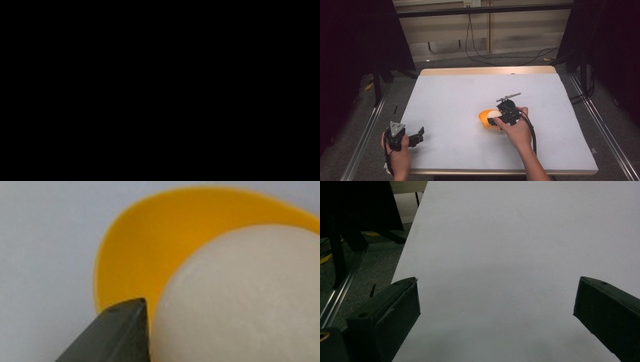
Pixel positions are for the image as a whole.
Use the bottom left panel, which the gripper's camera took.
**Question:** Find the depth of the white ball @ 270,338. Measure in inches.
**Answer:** Approx. 3 in

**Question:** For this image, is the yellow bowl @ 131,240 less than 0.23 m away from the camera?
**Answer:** Yes

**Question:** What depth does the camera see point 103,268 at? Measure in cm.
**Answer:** Approx. 13 cm

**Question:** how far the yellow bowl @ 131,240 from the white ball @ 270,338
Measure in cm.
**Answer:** Approx. 8 cm

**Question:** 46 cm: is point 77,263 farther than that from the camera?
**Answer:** No

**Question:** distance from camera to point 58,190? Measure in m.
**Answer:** Approx. 0.24 m

